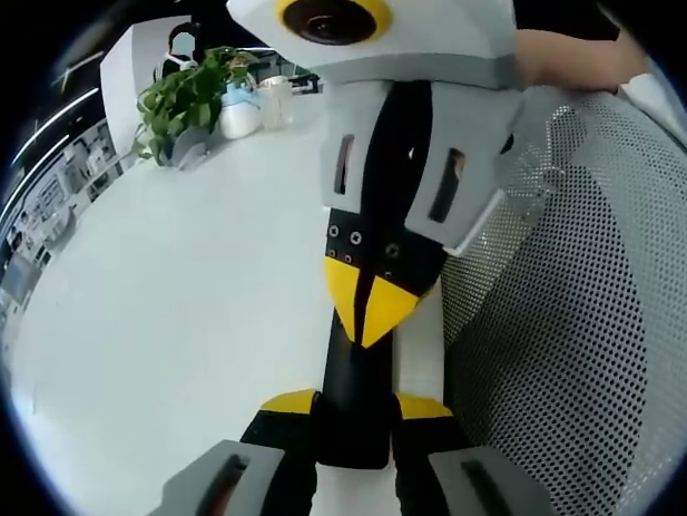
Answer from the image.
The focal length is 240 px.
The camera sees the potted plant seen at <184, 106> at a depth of 41 centimetres.
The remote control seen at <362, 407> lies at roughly 10 centimetres from the camera.
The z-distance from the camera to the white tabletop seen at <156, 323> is 18 centimetres.
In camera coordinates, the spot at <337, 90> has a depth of 10 centimetres.
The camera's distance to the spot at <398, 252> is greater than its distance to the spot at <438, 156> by 3 centimetres.
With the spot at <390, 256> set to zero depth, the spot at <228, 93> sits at 34 centimetres.
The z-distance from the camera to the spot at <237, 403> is 14 centimetres.
